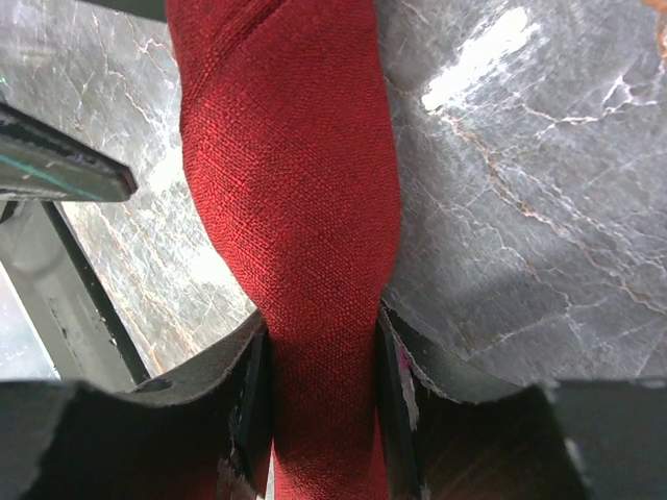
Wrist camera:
Q1. what depth is pixel column 496, row 151 at
Roughly is fine.
A1. 5 inches

Q2. what depth is pixel column 133, row 49 at
Roughly is fine.
A2. 7 inches

Q3. what depth is pixel column 384, row 406 at
Roughly is fine.
A3. 4 inches

Q4. what depth is pixel column 381, row 303 at
Roughly is fine.
A4. 5 inches

Q5. what depth is pixel column 535, row 284 at
Roughly is fine.
A5. 5 inches

